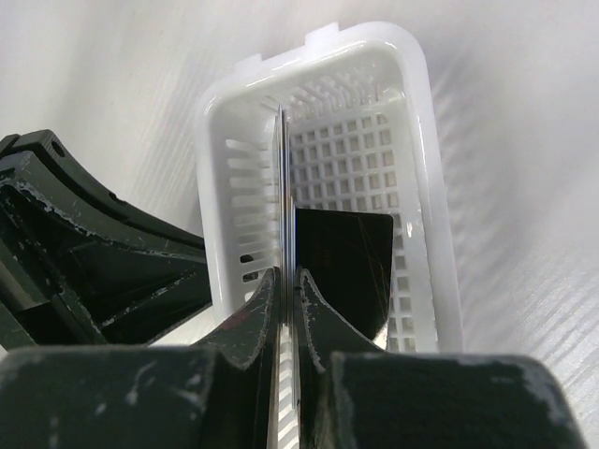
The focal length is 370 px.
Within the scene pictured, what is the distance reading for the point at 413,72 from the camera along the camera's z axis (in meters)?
0.128

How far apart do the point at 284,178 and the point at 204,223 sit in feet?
0.160

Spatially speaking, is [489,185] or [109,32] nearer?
[489,185]

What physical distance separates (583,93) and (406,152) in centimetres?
6.4

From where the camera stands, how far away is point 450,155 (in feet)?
0.497

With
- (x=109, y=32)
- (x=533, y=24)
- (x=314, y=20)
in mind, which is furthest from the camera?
(x=109, y=32)

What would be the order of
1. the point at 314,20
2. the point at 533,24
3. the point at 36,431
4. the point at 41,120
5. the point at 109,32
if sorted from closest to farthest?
1. the point at 36,431
2. the point at 533,24
3. the point at 314,20
4. the point at 109,32
5. the point at 41,120

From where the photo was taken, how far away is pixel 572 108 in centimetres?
13.1

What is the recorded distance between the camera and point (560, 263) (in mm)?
137

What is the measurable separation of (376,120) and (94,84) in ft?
0.695

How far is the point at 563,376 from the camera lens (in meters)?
0.139

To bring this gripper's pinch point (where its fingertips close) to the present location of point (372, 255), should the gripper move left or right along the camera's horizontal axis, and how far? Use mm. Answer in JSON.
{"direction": "right", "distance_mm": 36}

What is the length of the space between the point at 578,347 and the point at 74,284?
20.0cm

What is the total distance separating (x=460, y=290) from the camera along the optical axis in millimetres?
154

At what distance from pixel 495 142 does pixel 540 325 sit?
74mm

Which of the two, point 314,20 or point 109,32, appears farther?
point 109,32

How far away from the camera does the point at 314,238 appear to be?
171mm

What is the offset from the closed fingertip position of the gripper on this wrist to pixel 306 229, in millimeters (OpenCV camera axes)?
(7, -19, 23)

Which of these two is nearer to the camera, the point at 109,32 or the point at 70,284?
the point at 70,284

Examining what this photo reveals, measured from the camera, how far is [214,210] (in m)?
0.169

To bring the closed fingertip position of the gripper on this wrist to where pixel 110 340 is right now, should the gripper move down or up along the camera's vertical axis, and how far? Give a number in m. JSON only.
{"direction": "down", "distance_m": 0.032}

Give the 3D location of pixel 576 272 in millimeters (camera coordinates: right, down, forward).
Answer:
(103, 17, 134)

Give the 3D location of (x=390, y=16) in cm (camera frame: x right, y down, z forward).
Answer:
(4.0, -9.2, 15.8)

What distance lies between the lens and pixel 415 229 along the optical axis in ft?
0.527

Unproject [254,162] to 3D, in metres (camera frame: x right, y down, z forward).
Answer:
(-0.023, -0.033, 0.187)

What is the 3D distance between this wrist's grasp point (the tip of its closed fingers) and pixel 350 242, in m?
0.035

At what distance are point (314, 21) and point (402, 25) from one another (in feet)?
0.142
